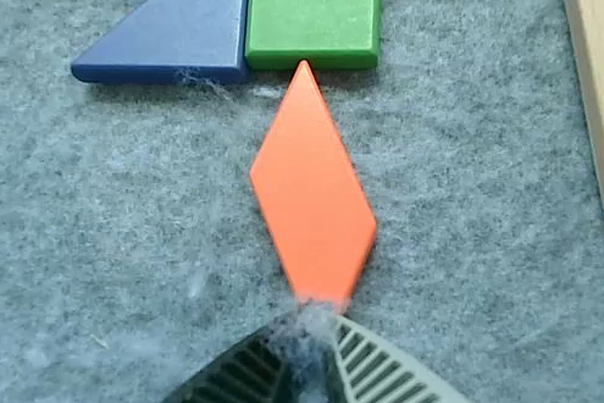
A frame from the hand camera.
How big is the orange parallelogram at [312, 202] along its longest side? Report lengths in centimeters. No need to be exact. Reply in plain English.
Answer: The longest measurement of the orange parallelogram at [312, 202] is around 5 cm.
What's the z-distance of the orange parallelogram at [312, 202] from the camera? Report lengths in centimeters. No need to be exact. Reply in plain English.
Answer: From the lens, the orange parallelogram at [312, 202] is about 13 cm away.
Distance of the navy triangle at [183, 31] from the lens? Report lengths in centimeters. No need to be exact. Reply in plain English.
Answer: The range from the camera to the navy triangle at [183, 31] is 14 cm.
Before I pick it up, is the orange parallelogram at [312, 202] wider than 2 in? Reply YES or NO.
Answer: NO
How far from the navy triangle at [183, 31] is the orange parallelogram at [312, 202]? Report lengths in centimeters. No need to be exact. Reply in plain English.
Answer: The distance from the orange parallelogram at [312, 202] to the navy triangle at [183, 31] is 6 cm.
